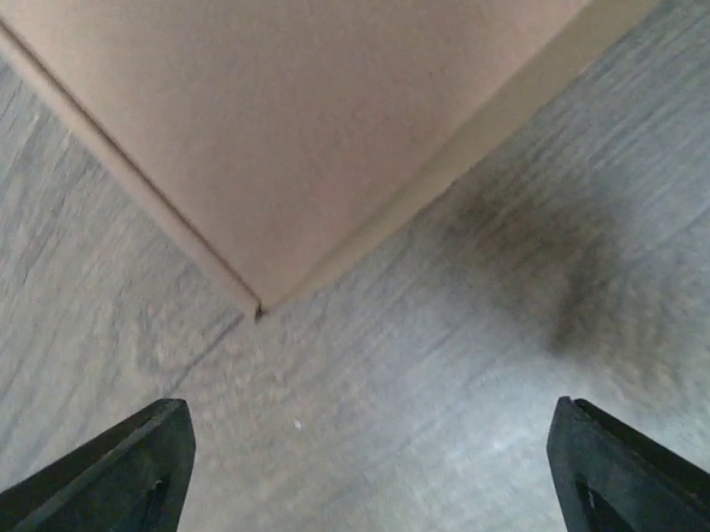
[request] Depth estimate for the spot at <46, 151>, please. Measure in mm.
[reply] 143 mm
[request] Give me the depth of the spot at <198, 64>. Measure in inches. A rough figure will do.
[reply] 3 in
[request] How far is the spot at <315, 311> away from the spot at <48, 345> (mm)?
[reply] 107 mm
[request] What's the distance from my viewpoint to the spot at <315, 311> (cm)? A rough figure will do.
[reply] 13 cm
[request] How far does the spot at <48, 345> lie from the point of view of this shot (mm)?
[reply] 168 mm
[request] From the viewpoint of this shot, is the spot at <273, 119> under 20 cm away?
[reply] Yes
